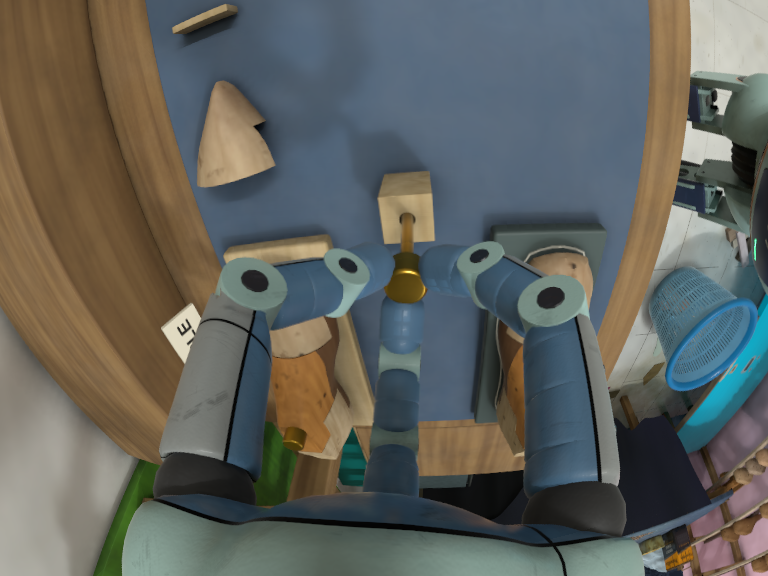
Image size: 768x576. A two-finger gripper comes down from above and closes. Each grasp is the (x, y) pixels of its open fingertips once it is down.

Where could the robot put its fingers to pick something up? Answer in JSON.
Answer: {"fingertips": [[194, 148], [288, 132]]}

